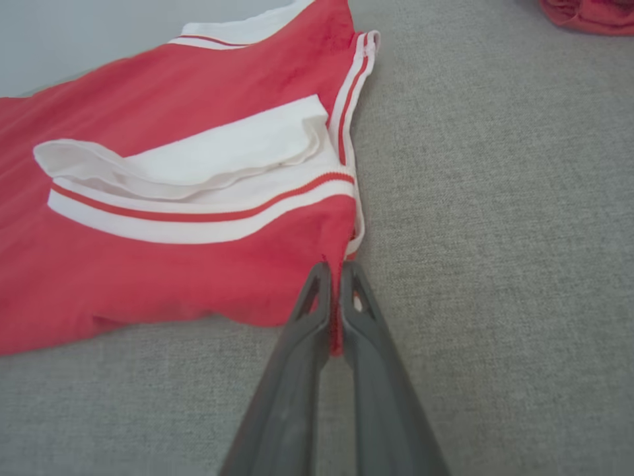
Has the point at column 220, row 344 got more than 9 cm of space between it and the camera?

yes

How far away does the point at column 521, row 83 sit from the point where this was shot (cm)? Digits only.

16.3

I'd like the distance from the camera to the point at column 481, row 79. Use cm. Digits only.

17.2

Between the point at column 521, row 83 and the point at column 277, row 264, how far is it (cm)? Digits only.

15.6

